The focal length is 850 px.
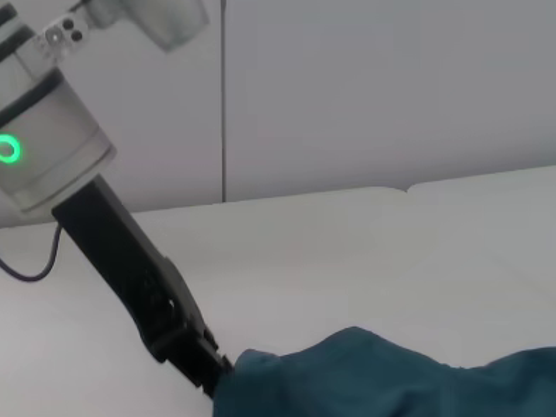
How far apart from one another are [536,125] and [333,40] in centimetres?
25.5

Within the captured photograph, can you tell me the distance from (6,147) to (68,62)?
0.368 meters

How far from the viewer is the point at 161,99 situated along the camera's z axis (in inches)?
30.77

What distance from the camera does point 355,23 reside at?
2.652 ft

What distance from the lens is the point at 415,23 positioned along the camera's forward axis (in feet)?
2.716

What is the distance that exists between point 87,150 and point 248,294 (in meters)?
0.272

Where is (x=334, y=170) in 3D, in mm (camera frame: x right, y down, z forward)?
(57, -39, 870)

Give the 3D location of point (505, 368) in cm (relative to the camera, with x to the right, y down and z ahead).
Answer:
(14.3, 10.1, 55.2)

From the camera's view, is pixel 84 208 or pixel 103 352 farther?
pixel 103 352

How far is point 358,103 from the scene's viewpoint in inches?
33.33

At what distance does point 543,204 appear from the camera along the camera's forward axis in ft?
2.731

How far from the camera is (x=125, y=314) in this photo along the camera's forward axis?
62.3 cm

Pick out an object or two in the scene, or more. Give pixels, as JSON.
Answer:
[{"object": "green ring light", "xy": [7, 149]}]

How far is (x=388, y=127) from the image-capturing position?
868 millimetres

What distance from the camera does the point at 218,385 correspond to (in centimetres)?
49.5

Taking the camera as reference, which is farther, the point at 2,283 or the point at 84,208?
the point at 2,283

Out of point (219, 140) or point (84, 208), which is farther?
point (219, 140)

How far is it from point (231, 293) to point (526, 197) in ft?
1.128
